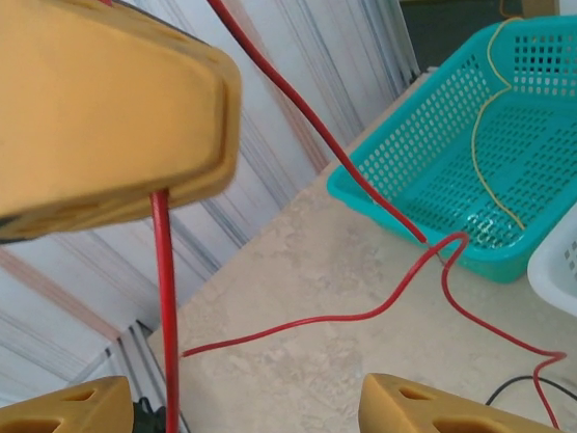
- fingertip distance (the white basket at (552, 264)): 351 mm
